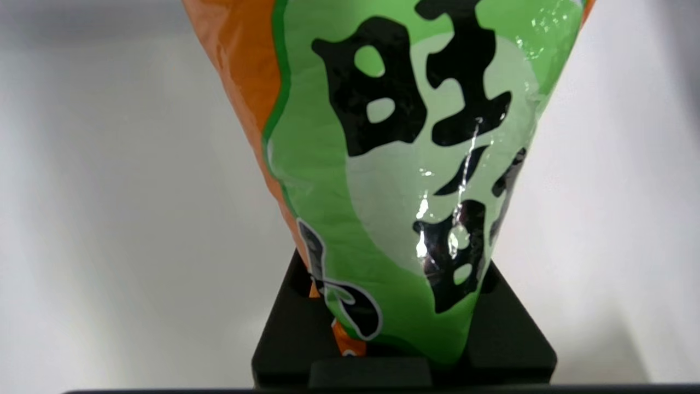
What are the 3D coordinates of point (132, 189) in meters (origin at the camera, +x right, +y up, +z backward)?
(-0.131, 0.008, -0.206)

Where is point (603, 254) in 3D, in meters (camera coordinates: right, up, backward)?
(0.196, -0.041, -0.276)

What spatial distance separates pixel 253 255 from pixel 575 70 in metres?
0.298

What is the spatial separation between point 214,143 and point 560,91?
27.2 centimetres

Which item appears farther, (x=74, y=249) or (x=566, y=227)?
(x=566, y=227)

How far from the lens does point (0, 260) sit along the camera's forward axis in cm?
18.7

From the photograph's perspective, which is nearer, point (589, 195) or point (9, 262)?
point (9, 262)

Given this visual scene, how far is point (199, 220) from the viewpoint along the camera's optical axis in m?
0.213

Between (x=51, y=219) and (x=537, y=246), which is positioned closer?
(x=51, y=219)

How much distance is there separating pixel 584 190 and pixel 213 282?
283 mm

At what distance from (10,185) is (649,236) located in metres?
0.445

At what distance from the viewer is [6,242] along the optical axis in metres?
0.189

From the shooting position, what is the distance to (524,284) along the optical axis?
0.256 m

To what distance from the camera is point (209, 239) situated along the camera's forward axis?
0.212 meters

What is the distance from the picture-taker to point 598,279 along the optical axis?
0.271m

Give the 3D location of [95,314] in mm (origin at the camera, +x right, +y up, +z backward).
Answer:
(-144, -63, -194)

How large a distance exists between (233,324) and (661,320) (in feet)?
1.067

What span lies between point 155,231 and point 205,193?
0.035m

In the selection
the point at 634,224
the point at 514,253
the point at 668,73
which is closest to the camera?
the point at 514,253

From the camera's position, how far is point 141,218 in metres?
0.205

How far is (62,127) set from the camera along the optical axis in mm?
202

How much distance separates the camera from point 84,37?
20.3cm

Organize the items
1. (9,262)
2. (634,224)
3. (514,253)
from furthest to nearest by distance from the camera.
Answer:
1. (634,224)
2. (514,253)
3. (9,262)
